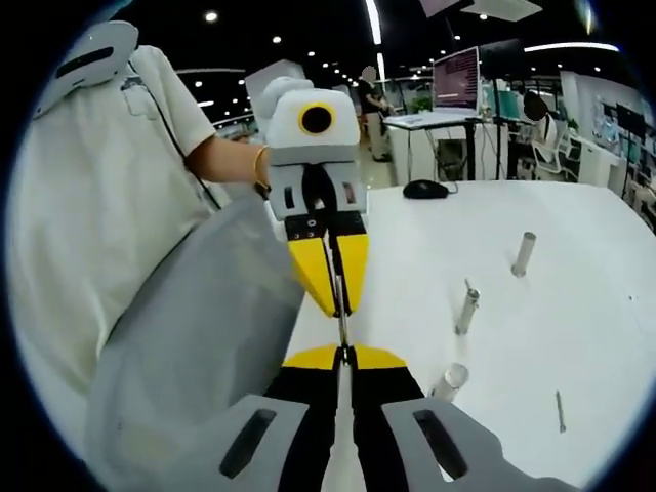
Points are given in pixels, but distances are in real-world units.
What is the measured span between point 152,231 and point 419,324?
1.074 feet

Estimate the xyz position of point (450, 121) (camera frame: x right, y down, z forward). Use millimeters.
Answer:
(314, -362, 475)

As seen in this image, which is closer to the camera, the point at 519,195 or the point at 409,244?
the point at 409,244

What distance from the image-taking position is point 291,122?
0.455 feet

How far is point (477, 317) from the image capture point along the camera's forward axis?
0.691 ft

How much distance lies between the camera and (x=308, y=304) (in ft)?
0.962

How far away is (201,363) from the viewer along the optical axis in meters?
0.187

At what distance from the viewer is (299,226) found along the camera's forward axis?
13.6 cm

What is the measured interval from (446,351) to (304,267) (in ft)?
0.585

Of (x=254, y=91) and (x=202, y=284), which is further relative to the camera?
(x=254, y=91)

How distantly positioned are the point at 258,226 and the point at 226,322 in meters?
0.152

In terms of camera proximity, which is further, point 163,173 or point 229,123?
point 229,123

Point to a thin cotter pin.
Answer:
(342, 326)

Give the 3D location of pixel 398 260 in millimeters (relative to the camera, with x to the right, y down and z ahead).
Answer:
(91, 16, 326)

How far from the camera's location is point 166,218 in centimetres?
19.9

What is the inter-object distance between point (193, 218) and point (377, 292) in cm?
26.8

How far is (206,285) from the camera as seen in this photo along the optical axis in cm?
22.6

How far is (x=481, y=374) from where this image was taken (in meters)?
0.156
